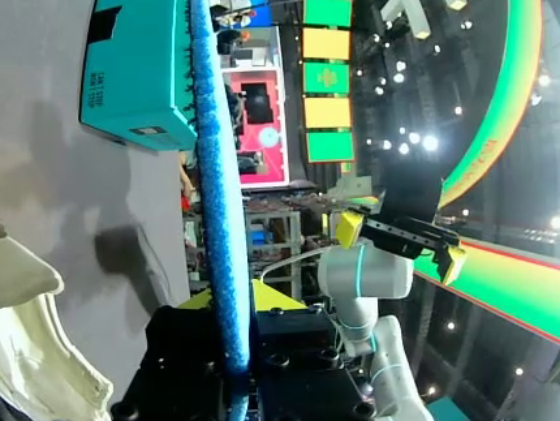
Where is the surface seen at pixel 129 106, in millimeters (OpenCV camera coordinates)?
(-191, -131, 296)

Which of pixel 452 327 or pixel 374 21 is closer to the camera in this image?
pixel 452 327

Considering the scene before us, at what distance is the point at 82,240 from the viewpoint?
304 millimetres

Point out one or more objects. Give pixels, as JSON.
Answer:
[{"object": "insole", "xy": [214, 170]}, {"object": "shoe", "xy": [4, 314]}]

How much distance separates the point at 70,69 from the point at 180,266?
2.328ft

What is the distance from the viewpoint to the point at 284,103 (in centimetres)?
656.7

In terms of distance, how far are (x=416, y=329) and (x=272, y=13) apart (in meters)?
8.509

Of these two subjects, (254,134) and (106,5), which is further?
(254,134)

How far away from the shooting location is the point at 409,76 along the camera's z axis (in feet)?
16.997

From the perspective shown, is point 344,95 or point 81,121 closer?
point 81,121

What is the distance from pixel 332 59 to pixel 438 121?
342.6cm

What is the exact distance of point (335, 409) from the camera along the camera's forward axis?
5.0 cm

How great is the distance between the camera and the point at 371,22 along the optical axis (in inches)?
221.85

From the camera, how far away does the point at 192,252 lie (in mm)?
2488

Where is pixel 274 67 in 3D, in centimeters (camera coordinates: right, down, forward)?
(-9.5, -361.0, 632.4)

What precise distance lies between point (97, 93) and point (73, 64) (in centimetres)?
5.7

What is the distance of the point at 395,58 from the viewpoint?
5.406m

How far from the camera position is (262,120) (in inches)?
256.84
